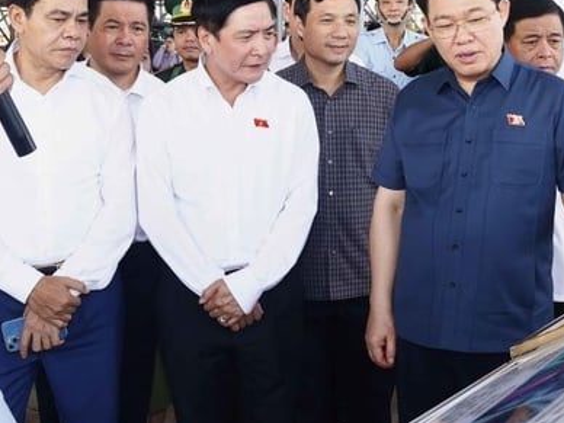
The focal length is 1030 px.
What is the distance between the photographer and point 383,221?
2866 mm

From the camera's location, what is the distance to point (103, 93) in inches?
122

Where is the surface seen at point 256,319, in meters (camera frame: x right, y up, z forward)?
(-0.07, -0.31, 3.05)

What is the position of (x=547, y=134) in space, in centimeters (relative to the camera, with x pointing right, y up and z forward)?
(65, 19, 250)

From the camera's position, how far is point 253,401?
10.2 ft

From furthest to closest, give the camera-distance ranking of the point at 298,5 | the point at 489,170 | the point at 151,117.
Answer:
the point at 298,5 > the point at 151,117 > the point at 489,170

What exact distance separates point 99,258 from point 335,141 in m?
0.98

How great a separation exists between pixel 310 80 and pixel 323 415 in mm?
1197

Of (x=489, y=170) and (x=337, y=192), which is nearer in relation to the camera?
(x=489, y=170)

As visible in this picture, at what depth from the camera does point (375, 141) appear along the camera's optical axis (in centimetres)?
358

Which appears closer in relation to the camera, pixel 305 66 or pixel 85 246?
pixel 85 246

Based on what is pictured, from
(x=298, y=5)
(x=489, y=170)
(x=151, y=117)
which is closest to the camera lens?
(x=489, y=170)

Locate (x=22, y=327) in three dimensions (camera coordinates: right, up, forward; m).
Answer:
(-0.69, -0.31, 2.87)

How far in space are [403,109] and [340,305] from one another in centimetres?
110

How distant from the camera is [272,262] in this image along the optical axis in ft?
9.98

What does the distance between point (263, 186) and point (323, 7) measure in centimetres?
86

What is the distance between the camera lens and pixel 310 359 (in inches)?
146

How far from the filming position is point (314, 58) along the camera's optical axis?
357 cm

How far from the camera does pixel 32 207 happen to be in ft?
9.61

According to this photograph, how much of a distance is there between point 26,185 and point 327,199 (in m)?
1.07

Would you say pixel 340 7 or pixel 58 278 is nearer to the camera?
pixel 58 278

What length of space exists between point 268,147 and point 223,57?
0.97 ft

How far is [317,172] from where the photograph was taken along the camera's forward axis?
3336 millimetres
